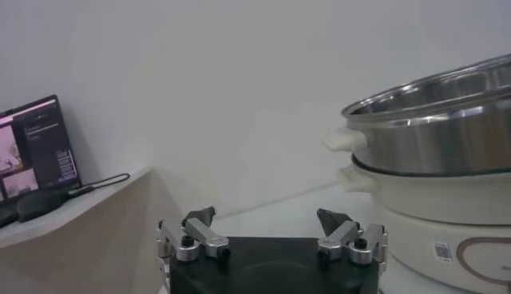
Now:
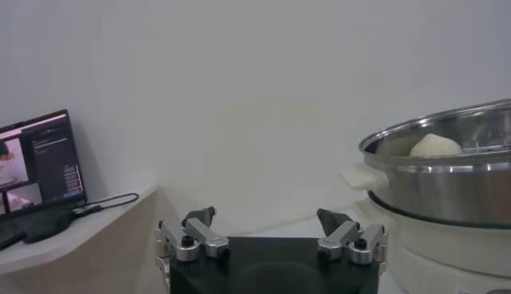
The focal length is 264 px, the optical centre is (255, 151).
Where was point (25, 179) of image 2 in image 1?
[20, 165]
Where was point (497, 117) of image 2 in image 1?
[479, 79]
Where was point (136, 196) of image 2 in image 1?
[128, 175]
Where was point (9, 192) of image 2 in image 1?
[5, 179]
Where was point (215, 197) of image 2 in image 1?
[208, 180]
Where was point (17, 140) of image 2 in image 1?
[8, 127]
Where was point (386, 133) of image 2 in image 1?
[371, 100]
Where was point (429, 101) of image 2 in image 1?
[420, 71]
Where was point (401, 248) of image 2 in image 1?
[383, 208]
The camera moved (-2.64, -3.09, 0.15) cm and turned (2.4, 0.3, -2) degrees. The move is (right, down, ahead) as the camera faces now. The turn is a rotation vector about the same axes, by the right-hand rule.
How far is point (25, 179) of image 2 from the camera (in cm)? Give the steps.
Same point in image 1: (20, 165)
Lens distortion: small
Corrected for the turn = (20, 165) rotated by (-2.4, -0.3, 2) degrees = (16, 168)
Parallax in y = 168 − 179 = -11 px
Pixels from centre = 168 − 151 = 17 px
Depth = (focal length × move down − pixels from centre × move ahead) / parallax = (264 × (-3.09) − 17 × 0.15) / (-11) = (-815.76 − 2.55) / (-11) = -818.31 / (-11) = 74.4 cm
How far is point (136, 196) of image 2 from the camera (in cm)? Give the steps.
Same point in image 1: (128, 175)
Lens distortion: small
Corrected for the turn = (128, 175) rotated by (-2.4, -0.3, 2) degrees = (125, 182)
Parallax in y = 182 − 196 = -14 px
Pixels from centre = 182 − 151 = 31 px
Depth = (focal length × move down − pixels from centre × move ahead) / parallax = (264 × (-3.09) − 31 × 0.15) / (-14) = (-815.76 − 4.65) / (-14) = -820.41 / (-14) = 58.6 cm
